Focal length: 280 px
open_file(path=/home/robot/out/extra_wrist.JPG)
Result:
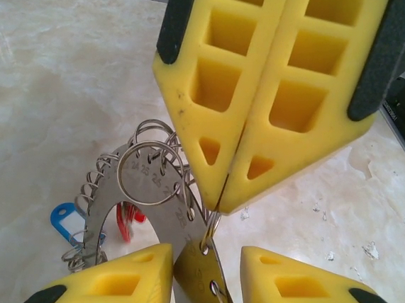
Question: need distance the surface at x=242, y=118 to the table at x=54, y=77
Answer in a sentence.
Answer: The 3D distance between the surface at x=242, y=118 and the table at x=54, y=77 comes to 12.9 inches.

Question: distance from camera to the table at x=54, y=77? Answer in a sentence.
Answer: The estimated depth of the table at x=54, y=77 from the camera is 12.8 inches.

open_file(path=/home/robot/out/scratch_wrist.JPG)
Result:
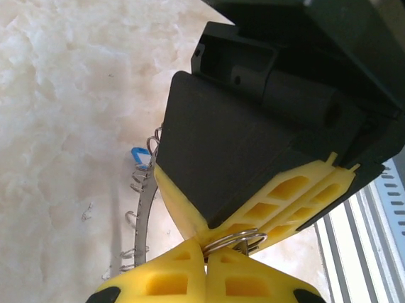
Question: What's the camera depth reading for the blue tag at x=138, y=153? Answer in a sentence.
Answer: The z-distance from the camera to the blue tag at x=138, y=153 is 10.5 inches.

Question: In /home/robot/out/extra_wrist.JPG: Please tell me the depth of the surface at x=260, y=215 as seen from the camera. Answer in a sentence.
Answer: The surface at x=260, y=215 is at a depth of 9.6 inches.

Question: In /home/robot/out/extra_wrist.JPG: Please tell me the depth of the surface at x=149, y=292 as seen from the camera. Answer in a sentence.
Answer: The camera sees the surface at x=149, y=292 at a depth of 2.5 inches.

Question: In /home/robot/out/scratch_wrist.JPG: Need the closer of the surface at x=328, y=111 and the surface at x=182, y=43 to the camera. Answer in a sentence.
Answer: In the depth comparison of the surface at x=328, y=111 and the surface at x=182, y=43, the closer one is the surface at x=328, y=111.

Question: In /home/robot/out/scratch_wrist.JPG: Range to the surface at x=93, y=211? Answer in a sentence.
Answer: The photo places the surface at x=93, y=211 at a depth of 9.3 inches.

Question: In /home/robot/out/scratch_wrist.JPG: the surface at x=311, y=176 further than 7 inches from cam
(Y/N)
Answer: N.

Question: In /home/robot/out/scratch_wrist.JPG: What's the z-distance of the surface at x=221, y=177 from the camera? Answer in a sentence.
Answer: The range from the camera to the surface at x=221, y=177 is 2.9 inches.

